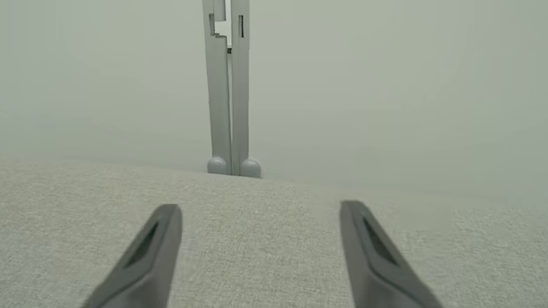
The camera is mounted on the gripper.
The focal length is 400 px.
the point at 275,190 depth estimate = 42.2 centimetres
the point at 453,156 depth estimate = 71.1 centimetres
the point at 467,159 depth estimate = 70.9 centimetres
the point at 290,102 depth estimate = 71.5 centimetres
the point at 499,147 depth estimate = 69.5 centimetres
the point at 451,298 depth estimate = 27.2 centimetres
